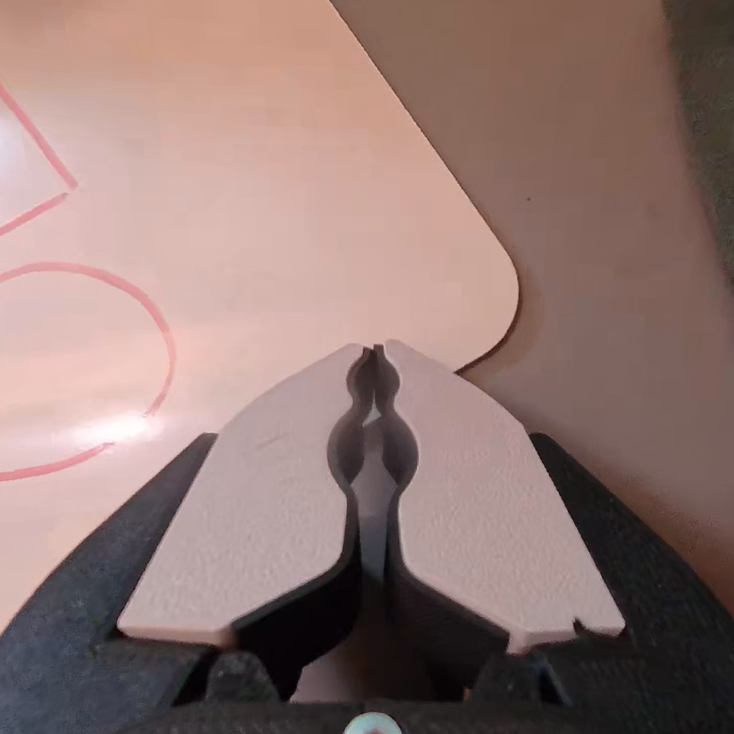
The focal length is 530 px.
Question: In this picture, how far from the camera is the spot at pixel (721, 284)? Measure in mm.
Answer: 146

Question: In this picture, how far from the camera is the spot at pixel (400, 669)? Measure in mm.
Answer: 133

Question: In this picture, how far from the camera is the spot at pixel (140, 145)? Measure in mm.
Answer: 174

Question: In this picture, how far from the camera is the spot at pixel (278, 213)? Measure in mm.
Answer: 164

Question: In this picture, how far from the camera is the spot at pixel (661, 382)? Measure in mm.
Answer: 142

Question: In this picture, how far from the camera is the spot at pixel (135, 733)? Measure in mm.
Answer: 50

